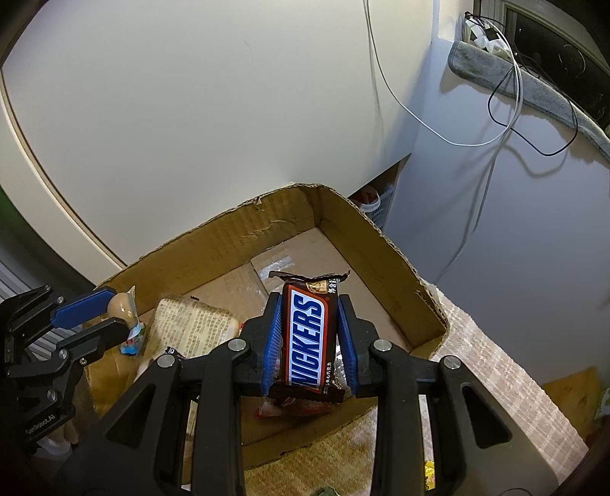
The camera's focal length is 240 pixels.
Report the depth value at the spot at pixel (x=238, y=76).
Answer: 17.3 centimetres.
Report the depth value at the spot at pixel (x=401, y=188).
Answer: 64.2 centimetres.
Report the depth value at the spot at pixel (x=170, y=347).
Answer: 13.9 centimetres.
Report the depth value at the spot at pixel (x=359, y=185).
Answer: 45.6 centimetres.
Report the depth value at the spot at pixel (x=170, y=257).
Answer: 17.7 centimetres.
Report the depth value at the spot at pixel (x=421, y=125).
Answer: 46.9 centimetres.
